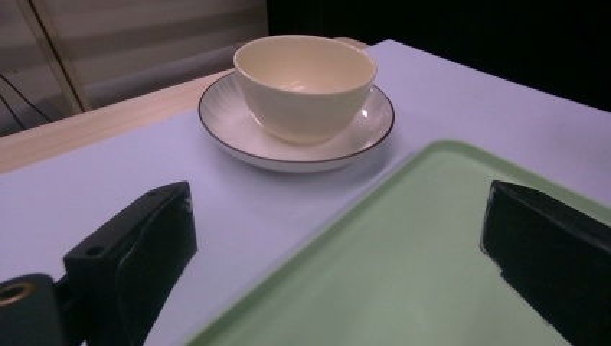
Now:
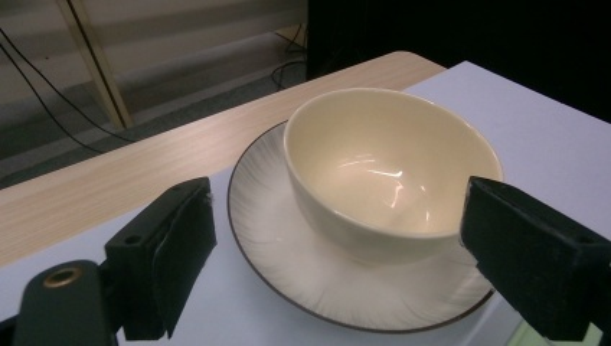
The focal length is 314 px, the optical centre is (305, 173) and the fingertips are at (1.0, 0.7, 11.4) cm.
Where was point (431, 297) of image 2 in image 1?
[352, 146]
